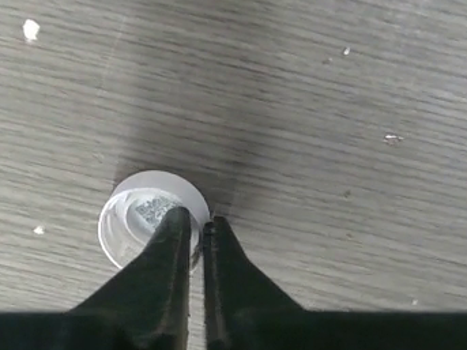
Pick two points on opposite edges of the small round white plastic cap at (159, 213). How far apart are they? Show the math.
Physical size ≈ 3.2 cm
Endpoints: (99, 227), (206, 203)
Size in the image = sqrt((206 - 99)^2 + (227 - 203)^2) = 110 px
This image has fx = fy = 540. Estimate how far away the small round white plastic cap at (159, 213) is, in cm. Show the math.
Depth = focal length * physical size / size in the image = 540 * 3.2 / 110 = 15.7 cm
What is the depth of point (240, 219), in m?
0.153
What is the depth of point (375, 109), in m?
0.132
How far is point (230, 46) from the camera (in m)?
0.127
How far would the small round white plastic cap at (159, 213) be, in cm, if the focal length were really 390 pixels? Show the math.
Depth = focal length * physical size / size in the image = 390 * 3.2 / 110 = 11.3 cm
